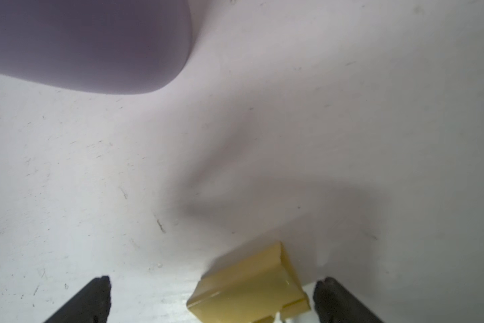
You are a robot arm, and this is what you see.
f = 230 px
Prompt: Is the yellow clip to the gripper's left or to its right?
A) left B) right
Response: B

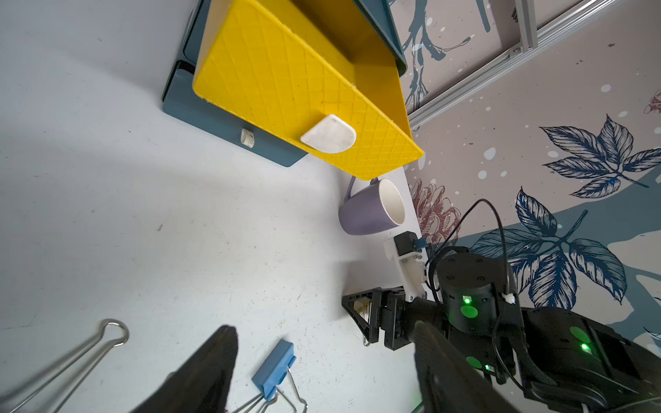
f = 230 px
Prompt: Is the blue clip located at [269, 376] to the gripper's left or to its right?
A) right B) left
Response: B

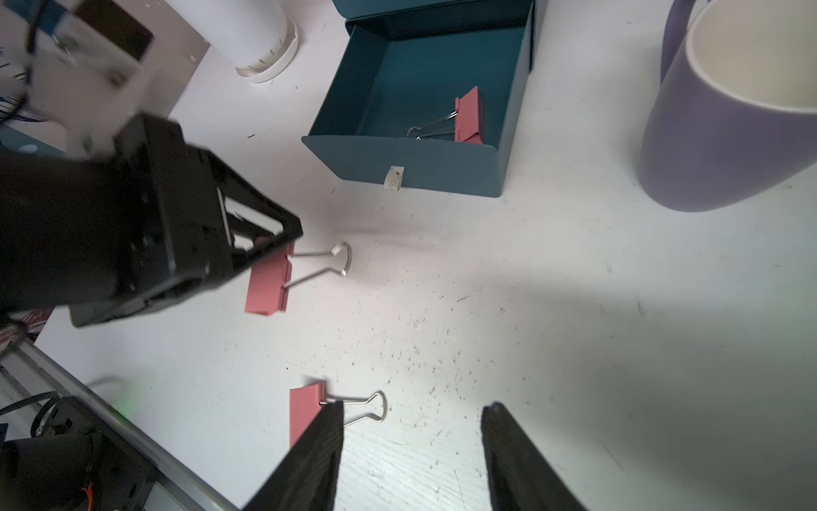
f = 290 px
Prompt: Is the lilac mug to the gripper's left or to its right?
A) left B) right
Response: B

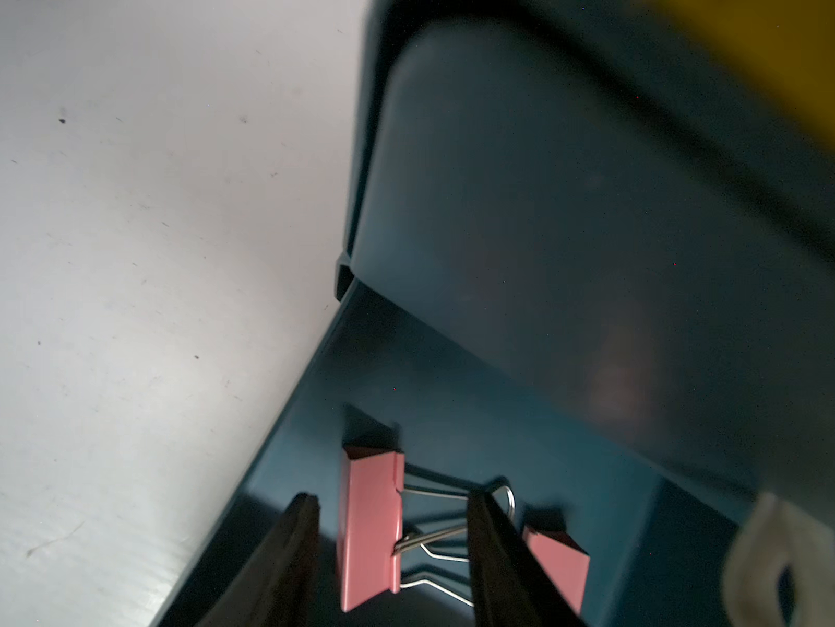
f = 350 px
Prompt: Is the pink binder clip located at [558, 554] to the gripper's left or to its right?
A) right B) left
Response: A

